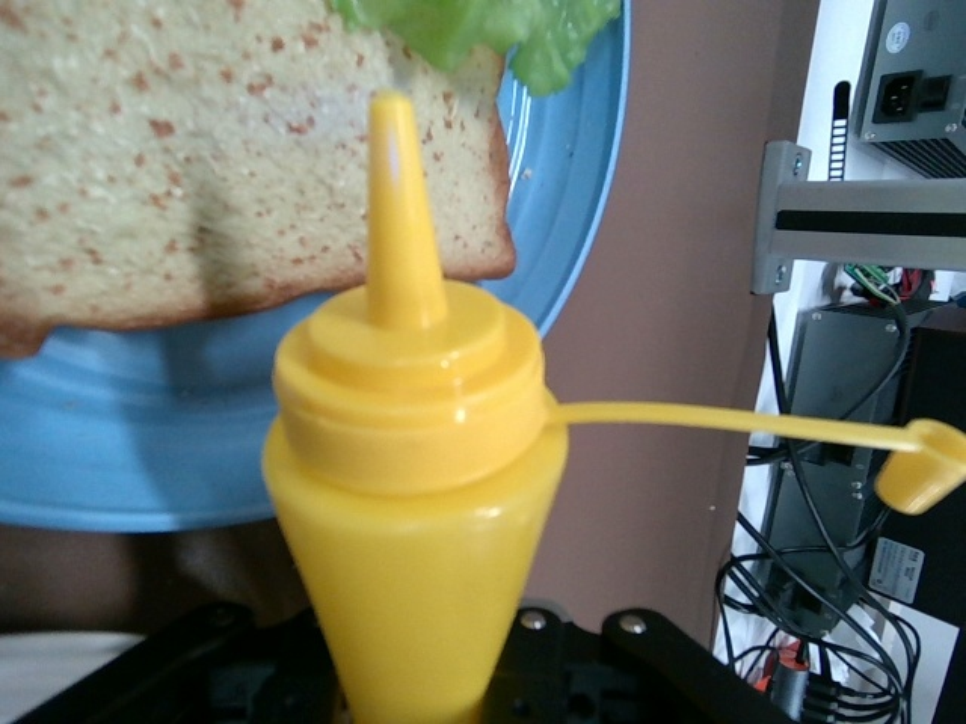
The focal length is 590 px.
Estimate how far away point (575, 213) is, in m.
0.171
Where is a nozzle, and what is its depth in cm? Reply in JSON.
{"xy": [403, 211], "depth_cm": 6.9}
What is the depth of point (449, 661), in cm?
8.0
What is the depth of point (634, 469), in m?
0.281
